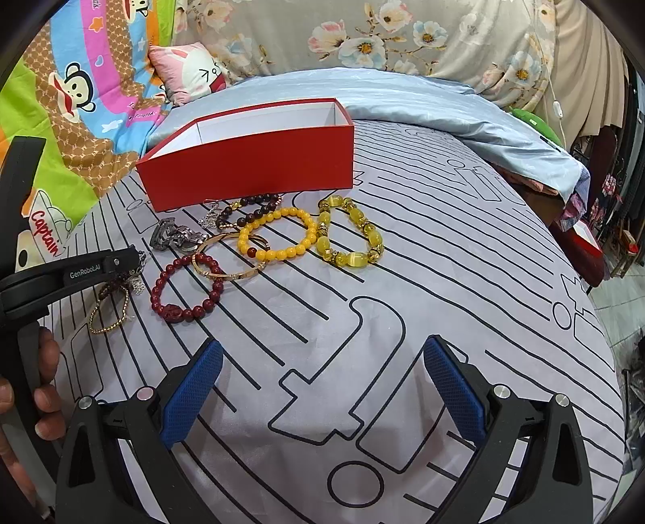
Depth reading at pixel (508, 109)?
Looks like 30.1 in.
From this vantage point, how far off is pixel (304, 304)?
About 6.0 in.
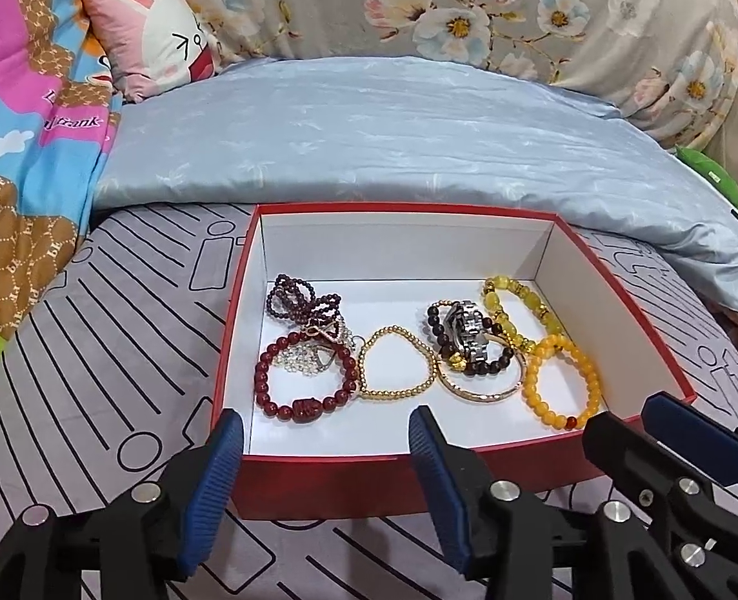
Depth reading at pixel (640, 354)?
Looks like 7.7 in.
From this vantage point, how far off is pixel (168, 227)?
About 13.6 in.
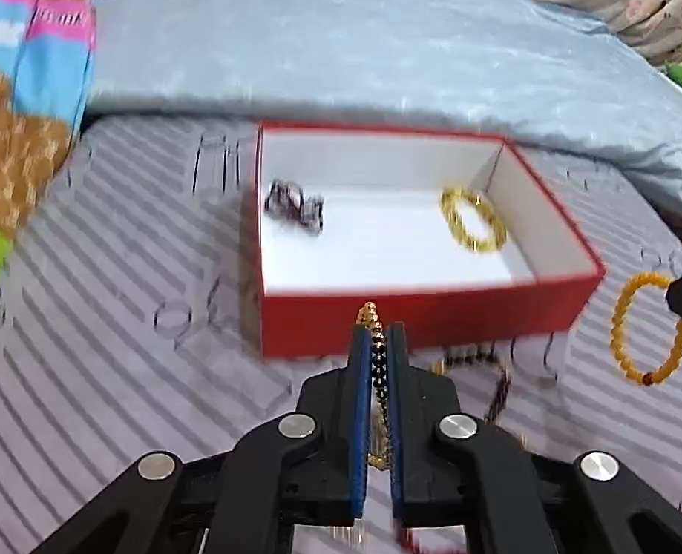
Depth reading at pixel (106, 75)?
Looks like 17.7 in.
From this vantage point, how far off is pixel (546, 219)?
About 13.4 in.
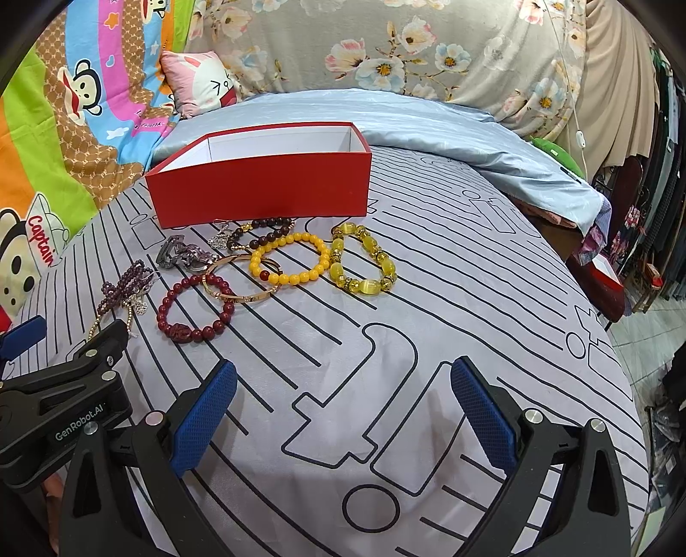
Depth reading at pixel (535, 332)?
Looks like 6.3 in.
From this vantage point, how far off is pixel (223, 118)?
About 23.6 in.
